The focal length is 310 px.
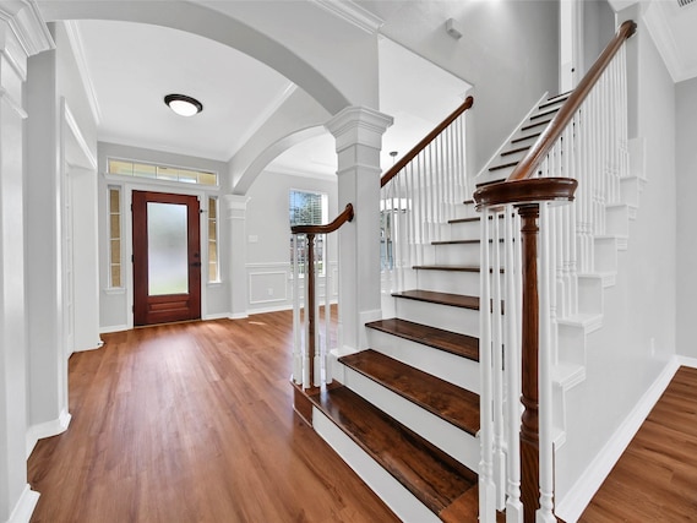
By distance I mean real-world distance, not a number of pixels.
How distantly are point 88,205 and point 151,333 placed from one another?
1.71 meters

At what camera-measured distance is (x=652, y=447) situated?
1.67 metres

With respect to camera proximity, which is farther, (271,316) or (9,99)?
(271,316)

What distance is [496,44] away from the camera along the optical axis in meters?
3.21

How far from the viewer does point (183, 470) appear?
4.73 ft

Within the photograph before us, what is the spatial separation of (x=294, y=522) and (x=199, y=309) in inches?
161

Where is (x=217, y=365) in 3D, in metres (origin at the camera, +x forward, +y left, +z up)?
(2.78, 1.22, -0.96)

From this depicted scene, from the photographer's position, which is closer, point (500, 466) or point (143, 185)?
point (500, 466)

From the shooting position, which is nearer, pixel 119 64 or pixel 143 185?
pixel 119 64

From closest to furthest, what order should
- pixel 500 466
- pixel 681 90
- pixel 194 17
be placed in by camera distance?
pixel 500 466, pixel 194 17, pixel 681 90

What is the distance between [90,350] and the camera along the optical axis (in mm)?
3197

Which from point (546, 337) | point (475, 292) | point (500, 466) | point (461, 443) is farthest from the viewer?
point (475, 292)

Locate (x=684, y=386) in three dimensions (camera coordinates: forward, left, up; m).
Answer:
(2.45, -2.50, -0.94)

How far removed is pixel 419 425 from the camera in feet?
4.59

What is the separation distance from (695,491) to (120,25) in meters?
4.13

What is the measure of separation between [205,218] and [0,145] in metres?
3.86

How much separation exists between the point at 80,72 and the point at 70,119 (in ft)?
2.23

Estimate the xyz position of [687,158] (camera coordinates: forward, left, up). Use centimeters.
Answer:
(282, -291, 89)

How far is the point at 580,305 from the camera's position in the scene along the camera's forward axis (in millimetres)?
1479

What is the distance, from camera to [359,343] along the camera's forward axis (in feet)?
6.68

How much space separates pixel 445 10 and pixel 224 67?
6.43ft

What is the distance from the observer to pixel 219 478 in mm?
1405

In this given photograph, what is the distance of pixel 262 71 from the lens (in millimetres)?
2752
